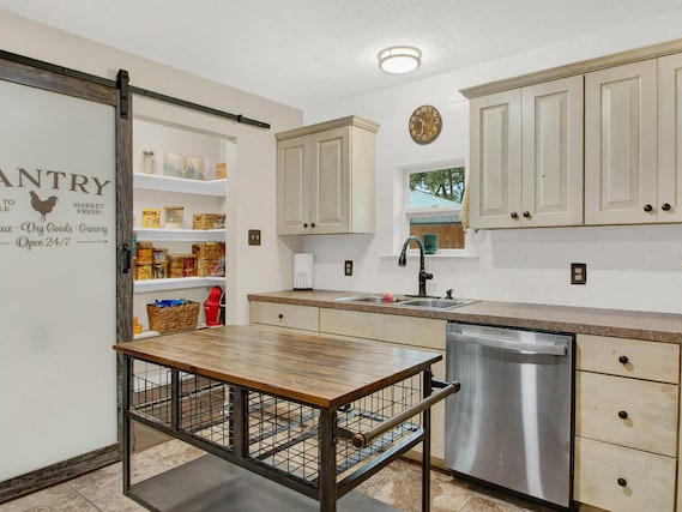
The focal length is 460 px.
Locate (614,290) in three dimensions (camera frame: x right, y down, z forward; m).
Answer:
(1.55, 0.20, 2.56)

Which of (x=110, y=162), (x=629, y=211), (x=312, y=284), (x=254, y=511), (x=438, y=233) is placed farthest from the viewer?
(x=312, y=284)

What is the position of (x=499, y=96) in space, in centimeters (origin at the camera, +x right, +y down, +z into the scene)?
(94, -94, 268)

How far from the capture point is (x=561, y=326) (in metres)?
2.15

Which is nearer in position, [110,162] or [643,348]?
[643,348]

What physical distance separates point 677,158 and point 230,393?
2.40m

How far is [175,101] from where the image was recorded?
3.18 meters

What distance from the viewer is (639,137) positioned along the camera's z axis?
2.24m

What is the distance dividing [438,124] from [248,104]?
1.52 meters

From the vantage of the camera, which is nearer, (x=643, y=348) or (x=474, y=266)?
(x=643, y=348)

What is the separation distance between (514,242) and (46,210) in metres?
2.78

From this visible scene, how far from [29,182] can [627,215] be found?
3.15 m

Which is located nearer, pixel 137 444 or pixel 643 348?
pixel 643 348

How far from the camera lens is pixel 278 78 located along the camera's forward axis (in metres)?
3.43

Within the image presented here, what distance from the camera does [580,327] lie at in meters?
2.10

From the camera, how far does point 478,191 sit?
2.78 meters

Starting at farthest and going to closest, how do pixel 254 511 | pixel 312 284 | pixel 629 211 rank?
1. pixel 312 284
2. pixel 629 211
3. pixel 254 511

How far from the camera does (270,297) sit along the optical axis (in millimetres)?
3495

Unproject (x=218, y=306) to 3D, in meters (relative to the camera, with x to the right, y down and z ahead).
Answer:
(-1.19, 0.49, 4.53)

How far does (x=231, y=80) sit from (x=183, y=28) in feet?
2.71

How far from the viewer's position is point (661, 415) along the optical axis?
75.3 inches

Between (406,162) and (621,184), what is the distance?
1547 millimetres

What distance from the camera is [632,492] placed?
6.51ft
